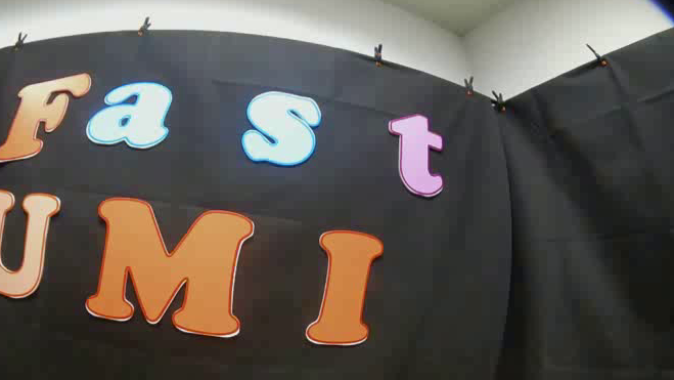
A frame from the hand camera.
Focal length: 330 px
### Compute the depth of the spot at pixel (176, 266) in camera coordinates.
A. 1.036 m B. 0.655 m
B. 0.655 m

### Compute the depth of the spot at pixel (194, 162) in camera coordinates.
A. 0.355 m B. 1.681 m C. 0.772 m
C. 0.772 m

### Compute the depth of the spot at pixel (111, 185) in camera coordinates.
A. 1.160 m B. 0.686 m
B. 0.686 m

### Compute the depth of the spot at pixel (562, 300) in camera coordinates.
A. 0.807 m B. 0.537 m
A. 0.807 m

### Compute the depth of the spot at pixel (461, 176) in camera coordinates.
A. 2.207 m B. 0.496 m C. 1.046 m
C. 1.046 m

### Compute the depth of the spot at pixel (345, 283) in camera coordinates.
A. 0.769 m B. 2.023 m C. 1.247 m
A. 0.769 m

